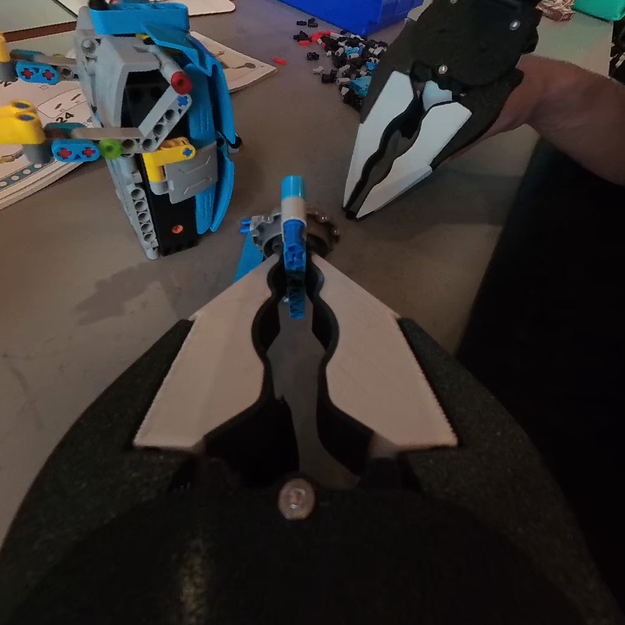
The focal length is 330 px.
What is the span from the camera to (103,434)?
65 millimetres

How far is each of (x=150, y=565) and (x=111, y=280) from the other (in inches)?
7.21

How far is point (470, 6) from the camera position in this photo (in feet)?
0.652

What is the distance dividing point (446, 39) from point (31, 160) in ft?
0.813

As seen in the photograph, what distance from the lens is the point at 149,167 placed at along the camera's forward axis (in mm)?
146

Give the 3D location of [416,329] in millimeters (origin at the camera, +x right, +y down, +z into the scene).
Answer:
(28, 4, 93)

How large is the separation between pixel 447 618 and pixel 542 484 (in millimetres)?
30

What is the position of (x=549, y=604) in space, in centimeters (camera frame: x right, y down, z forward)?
(3.0, 3.6, 4.6)

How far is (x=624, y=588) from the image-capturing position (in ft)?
0.488

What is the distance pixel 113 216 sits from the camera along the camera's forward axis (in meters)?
0.215

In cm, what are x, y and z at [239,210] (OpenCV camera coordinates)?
(-5.7, -7.9, 24.3)

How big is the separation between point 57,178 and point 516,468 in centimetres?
29.4

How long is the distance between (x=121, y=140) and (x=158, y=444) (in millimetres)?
127

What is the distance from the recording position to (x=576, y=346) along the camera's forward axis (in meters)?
0.213

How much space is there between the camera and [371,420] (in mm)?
70

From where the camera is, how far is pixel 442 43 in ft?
0.682

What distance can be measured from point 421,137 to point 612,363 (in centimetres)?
18.7

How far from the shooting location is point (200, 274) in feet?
0.680
